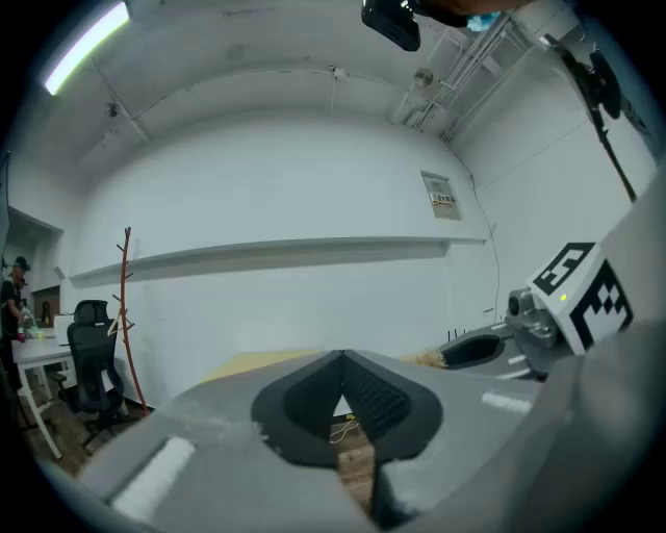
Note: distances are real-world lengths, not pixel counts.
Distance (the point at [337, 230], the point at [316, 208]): 8.5 inches
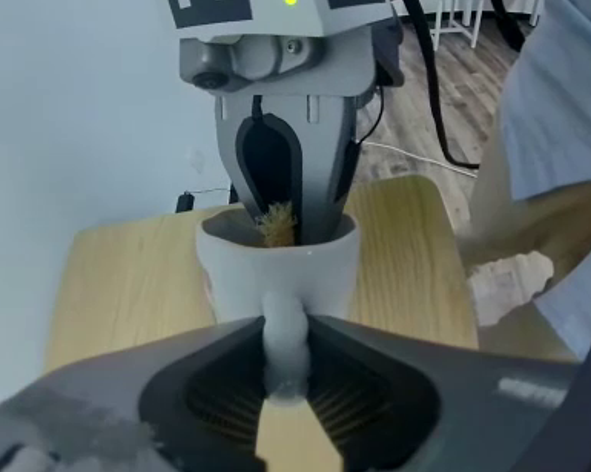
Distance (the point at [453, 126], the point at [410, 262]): 42.2 inches
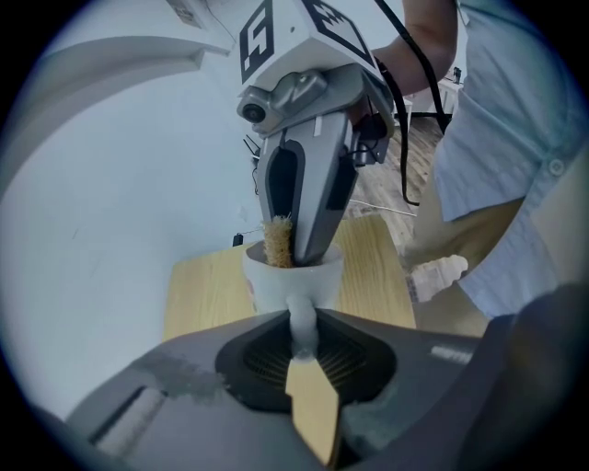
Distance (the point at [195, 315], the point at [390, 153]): 64.9 inches
